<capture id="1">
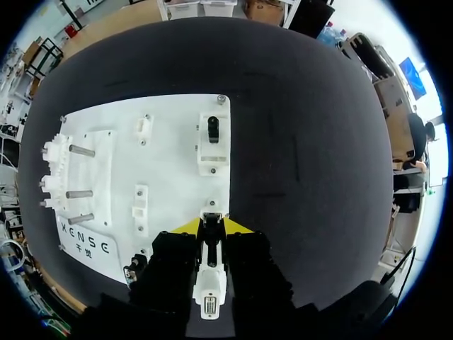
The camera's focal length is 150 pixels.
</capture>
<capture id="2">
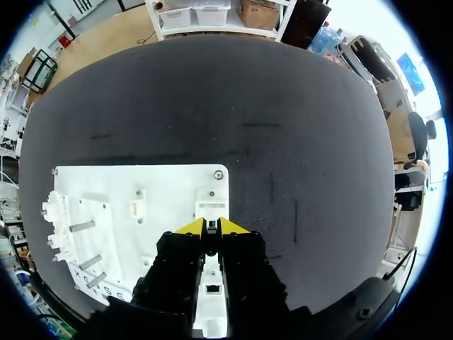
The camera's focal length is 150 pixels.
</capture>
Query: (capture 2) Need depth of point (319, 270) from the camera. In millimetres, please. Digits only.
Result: 146
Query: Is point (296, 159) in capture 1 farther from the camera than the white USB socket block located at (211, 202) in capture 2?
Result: yes
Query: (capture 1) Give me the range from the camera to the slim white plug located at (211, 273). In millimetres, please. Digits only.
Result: 108
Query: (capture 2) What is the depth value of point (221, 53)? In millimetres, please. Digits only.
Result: 180
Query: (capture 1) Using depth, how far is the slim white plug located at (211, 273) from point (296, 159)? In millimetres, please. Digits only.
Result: 156
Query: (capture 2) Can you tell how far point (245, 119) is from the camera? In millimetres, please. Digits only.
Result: 167
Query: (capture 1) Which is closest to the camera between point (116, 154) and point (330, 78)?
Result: point (116, 154)
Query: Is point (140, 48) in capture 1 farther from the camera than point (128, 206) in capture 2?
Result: yes
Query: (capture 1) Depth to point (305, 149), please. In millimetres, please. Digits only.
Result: 168
